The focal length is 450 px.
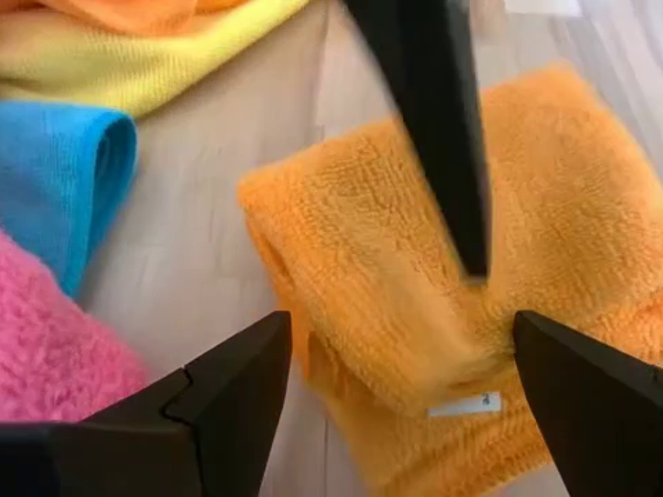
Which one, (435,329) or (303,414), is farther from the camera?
(303,414)

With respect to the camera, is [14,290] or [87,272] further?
[87,272]

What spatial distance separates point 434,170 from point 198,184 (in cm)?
11.8

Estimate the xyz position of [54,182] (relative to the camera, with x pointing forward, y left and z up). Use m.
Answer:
(0.151, 0.089, 0.021)

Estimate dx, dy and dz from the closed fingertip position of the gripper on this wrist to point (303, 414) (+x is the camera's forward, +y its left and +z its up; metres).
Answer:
(0.018, 0.028, -0.028)

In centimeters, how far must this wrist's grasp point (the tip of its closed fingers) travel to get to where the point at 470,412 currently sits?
2.8

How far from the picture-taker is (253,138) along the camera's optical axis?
18.5 cm

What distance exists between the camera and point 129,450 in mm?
46

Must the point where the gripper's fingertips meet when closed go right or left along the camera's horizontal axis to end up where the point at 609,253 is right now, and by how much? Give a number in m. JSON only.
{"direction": "right", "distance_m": 0.047}

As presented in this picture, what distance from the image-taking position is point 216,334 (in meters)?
0.140

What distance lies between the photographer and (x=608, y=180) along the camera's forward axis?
0.355ft

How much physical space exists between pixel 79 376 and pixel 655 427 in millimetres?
108

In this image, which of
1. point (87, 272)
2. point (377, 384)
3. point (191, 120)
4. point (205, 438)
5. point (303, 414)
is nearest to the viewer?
point (205, 438)

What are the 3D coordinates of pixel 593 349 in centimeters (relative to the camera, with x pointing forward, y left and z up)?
(7.9, -4.9, -1.9)

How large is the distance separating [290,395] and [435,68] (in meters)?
0.097

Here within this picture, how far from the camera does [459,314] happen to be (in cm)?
10.1

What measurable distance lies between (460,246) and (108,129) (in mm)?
136

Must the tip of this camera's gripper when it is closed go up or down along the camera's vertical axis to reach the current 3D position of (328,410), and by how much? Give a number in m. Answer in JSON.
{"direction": "down", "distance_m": 0.026}

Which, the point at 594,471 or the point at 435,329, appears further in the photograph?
the point at 435,329

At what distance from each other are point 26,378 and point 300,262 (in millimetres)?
61

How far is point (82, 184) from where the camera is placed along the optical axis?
0.149 metres

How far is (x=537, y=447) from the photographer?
0.111 meters

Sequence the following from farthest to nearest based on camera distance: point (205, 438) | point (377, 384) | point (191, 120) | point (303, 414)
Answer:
point (191, 120)
point (303, 414)
point (377, 384)
point (205, 438)

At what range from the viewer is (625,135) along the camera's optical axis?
113mm

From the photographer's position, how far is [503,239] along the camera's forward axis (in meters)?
0.108

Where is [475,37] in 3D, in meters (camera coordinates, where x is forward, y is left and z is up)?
(0.218, -0.072, 0.106)

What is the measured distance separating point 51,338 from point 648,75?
10.05 inches
